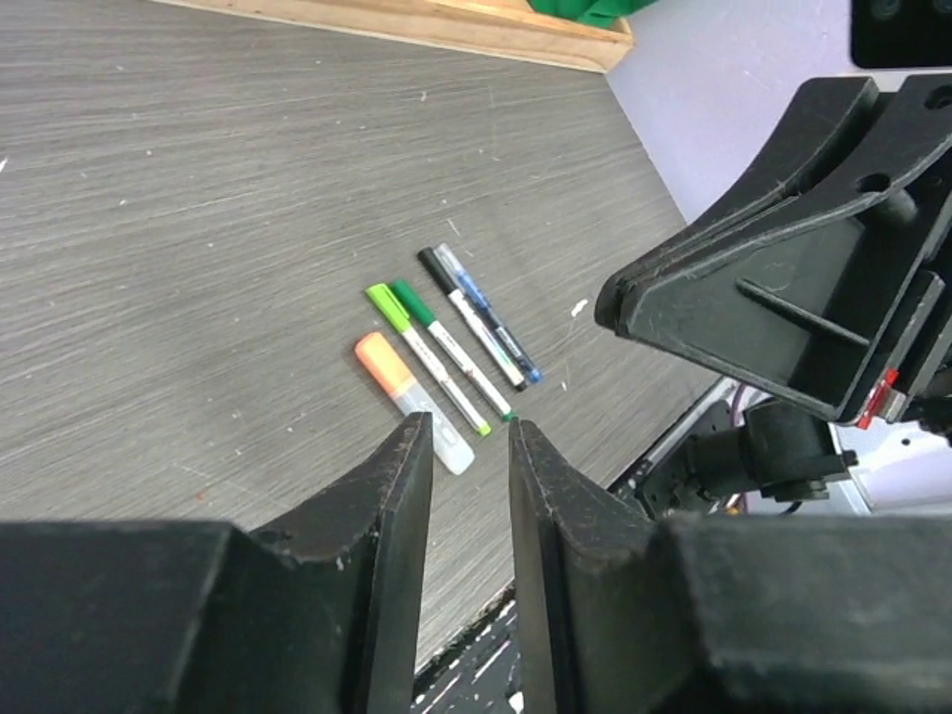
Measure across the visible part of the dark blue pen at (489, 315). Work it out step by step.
Real size ≈ 14.1 cm
Endpoints: (438, 246), (539, 381)
Size in the image = sqrt((539 - 438)^2 + (381 - 246)^2) = 169 px
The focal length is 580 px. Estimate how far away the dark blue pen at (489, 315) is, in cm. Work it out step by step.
Distance = focal length * real size / size in the image = 580 * 14.1 / 169 = 48.4 cm
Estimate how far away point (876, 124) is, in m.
0.166
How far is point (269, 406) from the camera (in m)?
0.364
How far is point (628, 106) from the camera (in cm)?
79.1
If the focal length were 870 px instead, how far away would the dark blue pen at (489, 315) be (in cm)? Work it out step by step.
Distance = focal length * real size / size in the image = 870 * 14.1 / 169 = 72.6 cm
